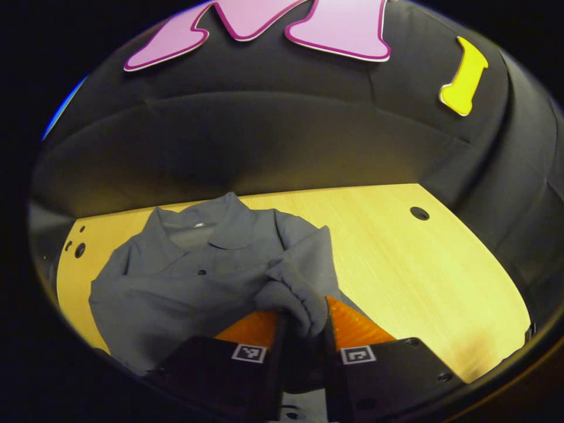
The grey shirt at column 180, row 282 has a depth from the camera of 224 millimeters.
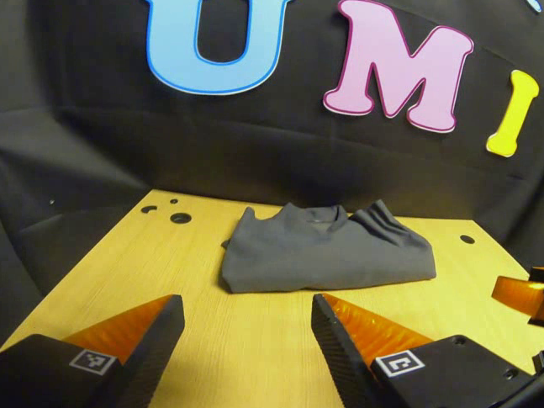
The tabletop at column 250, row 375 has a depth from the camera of 290 millimeters.
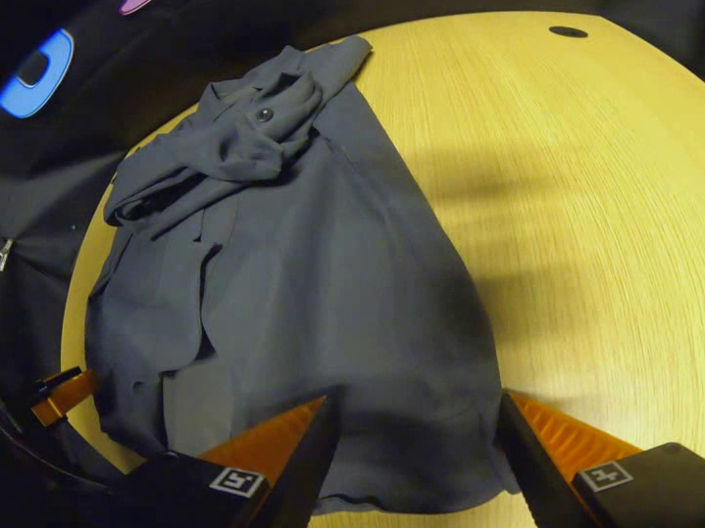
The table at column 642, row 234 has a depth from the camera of 123 millimeters.
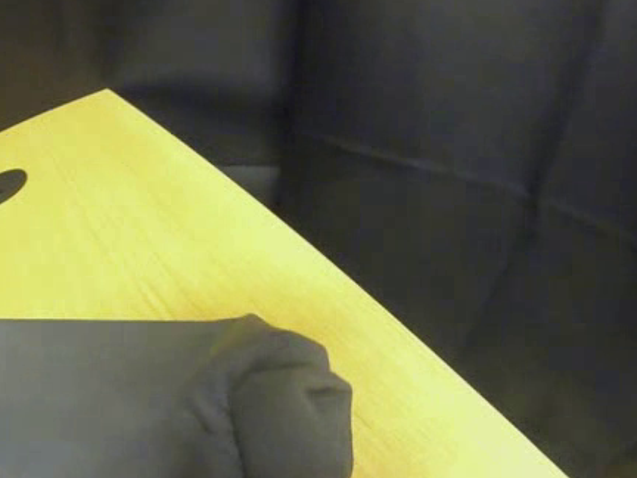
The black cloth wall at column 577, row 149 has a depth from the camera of 339 millimeters.
